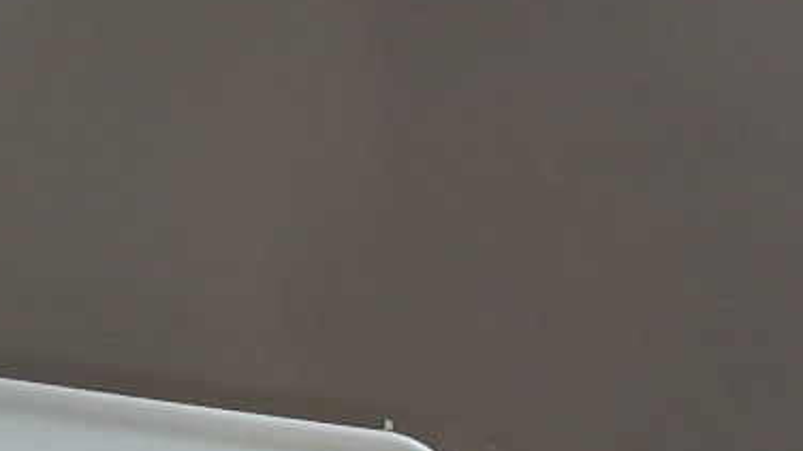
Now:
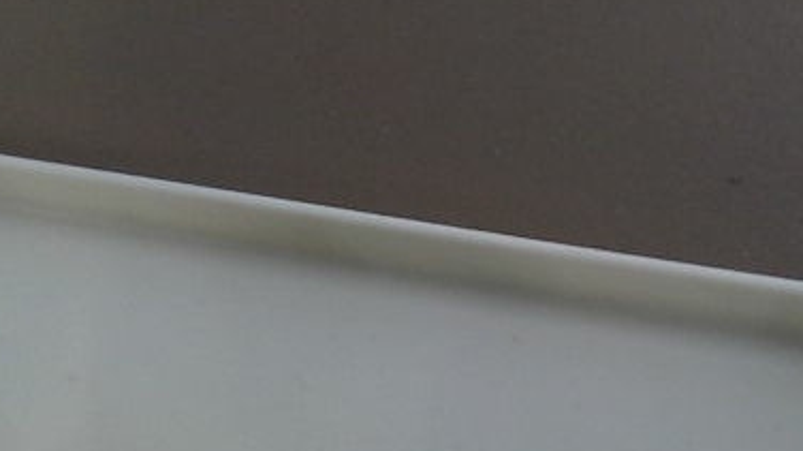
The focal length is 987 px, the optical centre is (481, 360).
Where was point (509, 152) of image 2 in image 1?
[212, 349]
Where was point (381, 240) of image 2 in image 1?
[137, 408]
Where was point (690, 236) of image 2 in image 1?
[312, 397]
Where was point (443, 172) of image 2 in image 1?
[175, 362]
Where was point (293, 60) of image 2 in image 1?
[91, 295]
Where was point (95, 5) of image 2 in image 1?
out of view
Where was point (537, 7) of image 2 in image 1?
[226, 258]
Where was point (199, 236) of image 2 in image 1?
[40, 407]
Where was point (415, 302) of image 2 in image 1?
[160, 443]
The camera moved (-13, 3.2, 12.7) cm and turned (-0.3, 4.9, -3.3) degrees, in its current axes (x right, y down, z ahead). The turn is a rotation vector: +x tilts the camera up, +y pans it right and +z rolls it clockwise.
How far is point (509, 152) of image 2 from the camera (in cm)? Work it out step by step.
Match in image 1: (212, 349)
Lens distortion: small
Corrected for the turn = (212, 349) rotated by (0.3, -4.9, 3.3) degrees = (120, 325)
Parallax in x = 120 - 509 = -389 px
Pixels from centre = 120 - 481 = -361 px
Depth = (focal length * move right - pixels from centre * move ahead) / parallax = (987 * (-13) - (-361) * 12.7) / (-389) = (-12831 - (-4584.7)) / (-389) = -8246.3 / (-389) = 21.2 cm
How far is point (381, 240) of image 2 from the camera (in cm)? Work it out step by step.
Match in image 1: (137, 408)
Lens distortion: small
Corrected for the turn = (137, 408) rotated by (0.3, -4.9, 3.3) degrees = (37, 381)
Parallax in x = 37 - 381 = -344 px
Pixels from centre = 37 - 481 = -444 px
Depth = (focal length * move right - pixels from centre * move ahead) / parallax = (987 * (-13) - (-444) * 12.7) / (-344) = (-12831 - (-5638.8)) / (-344) = -7192.2 / (-344) = 20.9 cm
